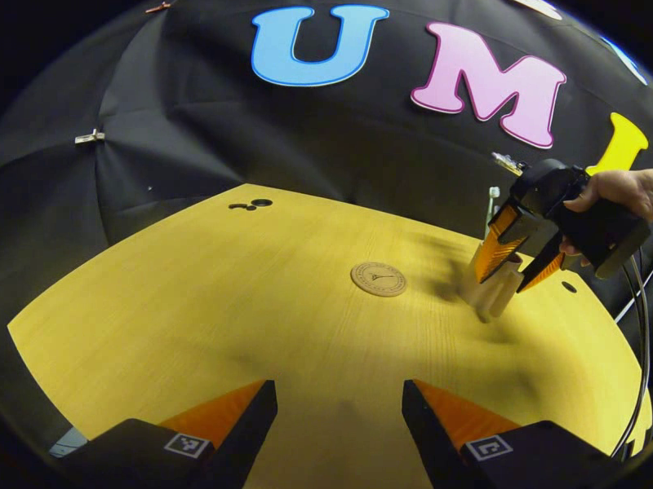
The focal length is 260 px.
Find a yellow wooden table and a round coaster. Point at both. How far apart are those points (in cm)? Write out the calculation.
Yellow wooden table: at (229, 313), depth ≈ 28.2 cm
Round coaster: at (379, 279), depth ≈ 39.9 cm
Difference in the image plane ≈ 19.3 cm
Depth difference = 39.9 − 28.2 = 11.7 cm
Straight-line distance = √(difference in the image plane² + depth difference²) = √(19.3² + 11.7²) = 22.6 cm
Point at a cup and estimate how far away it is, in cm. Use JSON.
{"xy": [502, 289], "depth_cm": 30.9}
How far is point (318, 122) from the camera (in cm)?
52.3
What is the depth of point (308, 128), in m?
0.540
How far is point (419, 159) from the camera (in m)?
0.544
